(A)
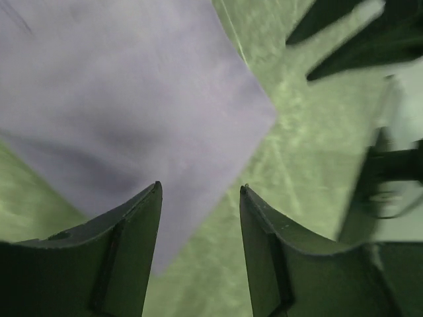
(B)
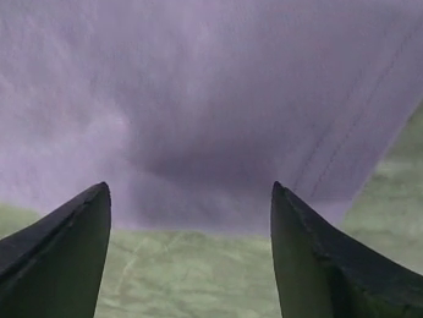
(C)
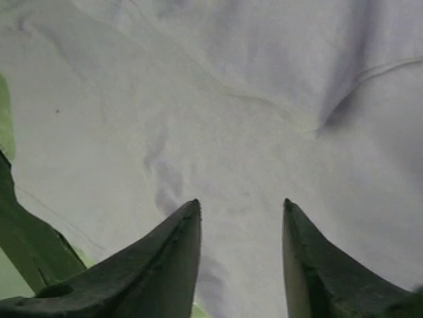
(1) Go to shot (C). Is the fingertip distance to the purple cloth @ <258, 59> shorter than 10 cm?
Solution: yes
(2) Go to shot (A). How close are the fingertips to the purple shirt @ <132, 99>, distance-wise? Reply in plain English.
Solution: About 14 cm.
